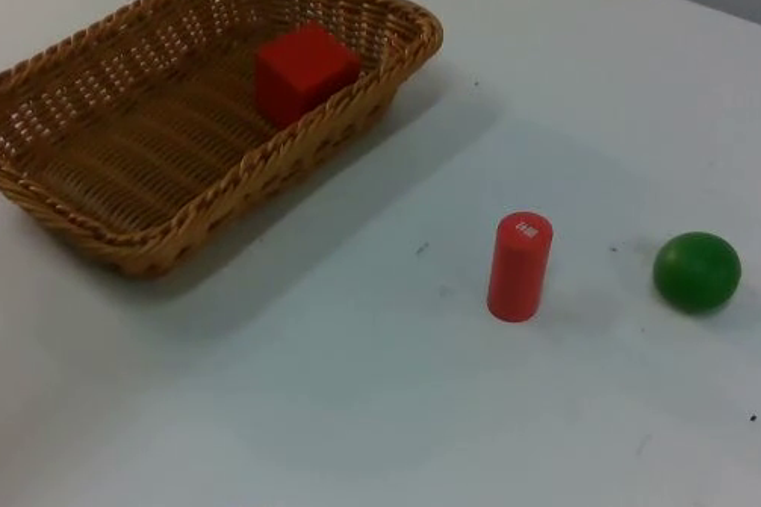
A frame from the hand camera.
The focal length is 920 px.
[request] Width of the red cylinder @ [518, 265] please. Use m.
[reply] Width-wise, the red cylinder @ [518, 265] comes in at 0.028 m.
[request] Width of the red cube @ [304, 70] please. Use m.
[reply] Width-wise, the red cube @ [304, 70] comes in at 0.071 m.
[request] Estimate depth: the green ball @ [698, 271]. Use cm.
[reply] In camera coordinates, the green ball @ [698, 271] has a depth of 49.3 cm.
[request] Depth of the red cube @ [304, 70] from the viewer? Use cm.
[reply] The distance between the lens and the red cube @ [304, 70] is 57.7 cm.
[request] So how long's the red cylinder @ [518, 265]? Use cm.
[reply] The estimated length of the red cylinder @ [518, 265] is 6.4 cm.
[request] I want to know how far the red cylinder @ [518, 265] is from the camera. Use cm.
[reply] The z-distance from the camera to the red cylinder @ [518, 265] is 48.4 cm.
